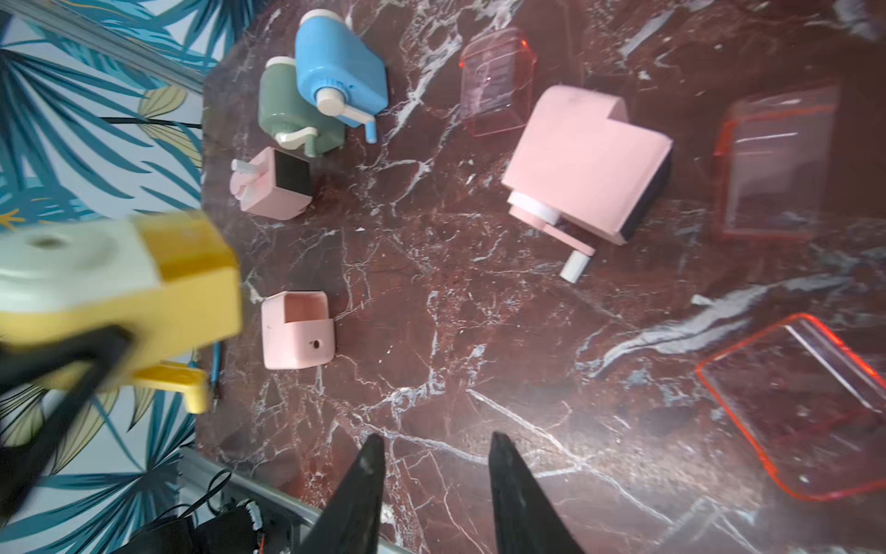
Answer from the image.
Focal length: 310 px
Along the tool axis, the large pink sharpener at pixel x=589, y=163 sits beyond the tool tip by 0.11 meters.
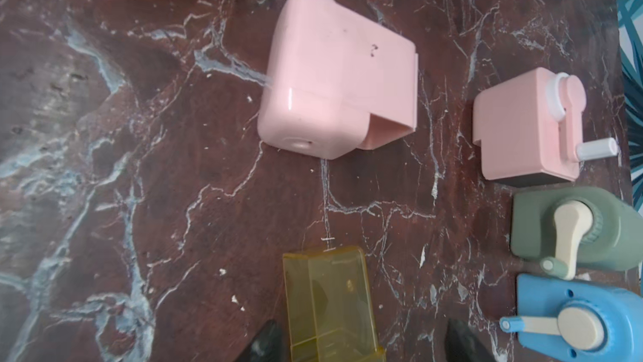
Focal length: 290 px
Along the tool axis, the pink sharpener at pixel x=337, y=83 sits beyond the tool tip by 0.08 meters.
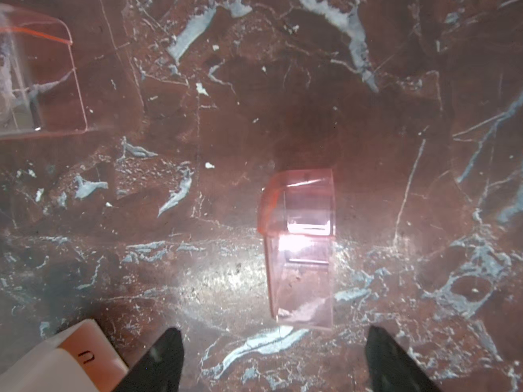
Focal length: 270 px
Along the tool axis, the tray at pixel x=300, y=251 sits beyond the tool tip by 0.07 meters.
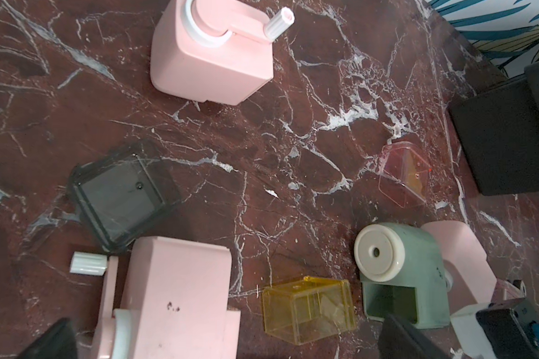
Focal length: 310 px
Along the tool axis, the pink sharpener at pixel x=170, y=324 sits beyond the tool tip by 0.05 meters.
